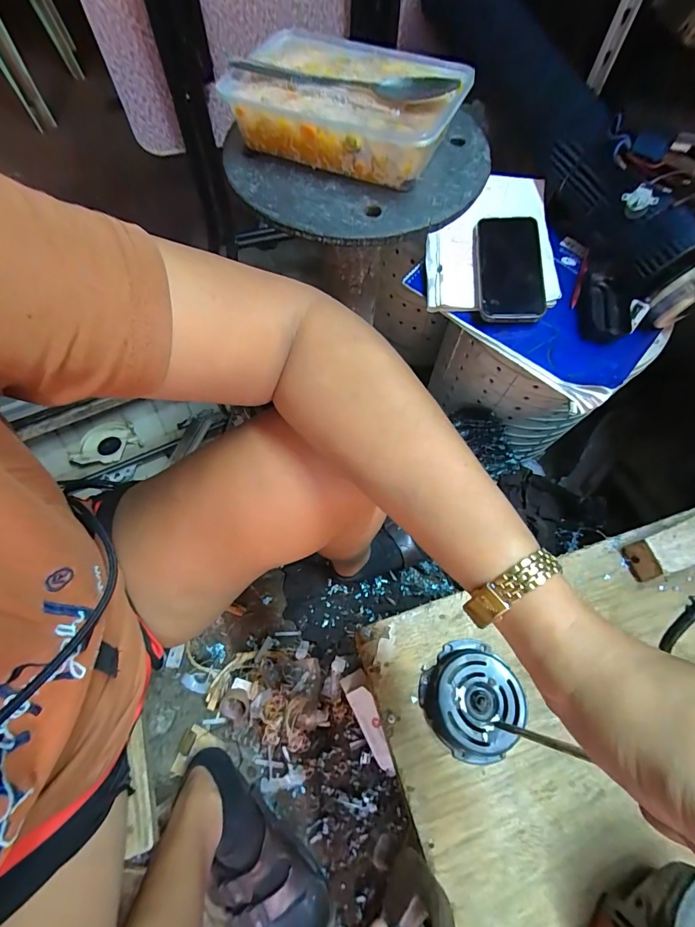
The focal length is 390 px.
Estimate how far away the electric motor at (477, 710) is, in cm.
34.6
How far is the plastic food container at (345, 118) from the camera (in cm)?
29.1
